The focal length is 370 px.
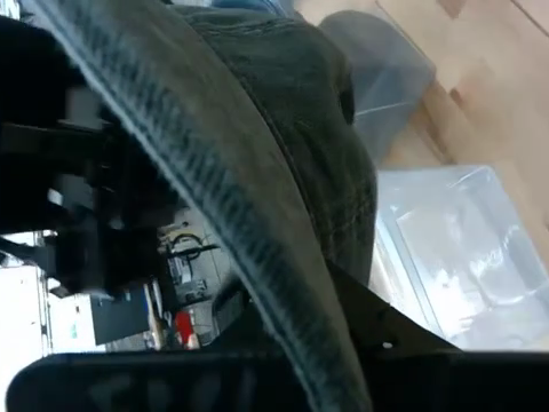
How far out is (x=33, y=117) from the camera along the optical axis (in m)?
0.12

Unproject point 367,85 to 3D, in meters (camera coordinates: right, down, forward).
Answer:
(0.096, -0.124, 0.379)

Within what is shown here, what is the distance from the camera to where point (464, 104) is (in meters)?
0.33

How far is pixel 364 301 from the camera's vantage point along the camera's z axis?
76 millimetres

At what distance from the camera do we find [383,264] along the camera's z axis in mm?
482

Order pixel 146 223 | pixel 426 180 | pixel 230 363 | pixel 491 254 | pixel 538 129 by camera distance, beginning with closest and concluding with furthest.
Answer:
pixel 230 363
pixel 146 223
pixel 538 129
pixel 491 254
pixel 426 180

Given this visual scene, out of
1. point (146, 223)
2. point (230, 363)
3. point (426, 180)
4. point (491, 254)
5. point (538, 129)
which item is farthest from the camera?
point (426, 180)

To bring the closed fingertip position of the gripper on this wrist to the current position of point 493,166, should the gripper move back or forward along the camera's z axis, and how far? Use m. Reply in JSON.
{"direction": "forward", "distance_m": 0.208}

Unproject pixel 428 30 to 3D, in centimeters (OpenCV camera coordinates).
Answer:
(14.8, -16.8, 35.2)

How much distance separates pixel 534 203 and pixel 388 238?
19.2cm

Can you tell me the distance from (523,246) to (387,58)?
0.22m

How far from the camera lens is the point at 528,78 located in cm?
27.6

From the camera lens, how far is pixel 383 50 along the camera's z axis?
1.274ft

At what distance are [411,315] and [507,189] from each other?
208 mm

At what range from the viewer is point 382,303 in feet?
0.25

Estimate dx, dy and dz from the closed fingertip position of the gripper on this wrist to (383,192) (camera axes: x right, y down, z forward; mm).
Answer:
(124, -36, 350)

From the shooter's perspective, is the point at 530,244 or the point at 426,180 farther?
the point at 426,180

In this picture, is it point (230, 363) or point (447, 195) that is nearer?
point (230, 363)

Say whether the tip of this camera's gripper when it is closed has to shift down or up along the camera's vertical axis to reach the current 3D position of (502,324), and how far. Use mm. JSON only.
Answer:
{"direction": "down", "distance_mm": 89}

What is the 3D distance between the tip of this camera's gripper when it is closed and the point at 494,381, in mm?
74

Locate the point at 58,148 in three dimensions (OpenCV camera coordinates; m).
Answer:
(-0.075, -0.020, 0.128)

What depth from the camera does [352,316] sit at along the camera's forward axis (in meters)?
0.07

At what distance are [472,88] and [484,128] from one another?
0.04 meters

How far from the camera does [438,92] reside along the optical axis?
35.6 cm

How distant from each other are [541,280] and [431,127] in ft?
0.56

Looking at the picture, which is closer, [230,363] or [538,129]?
[230,363]

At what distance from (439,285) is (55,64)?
39.8 centimetres
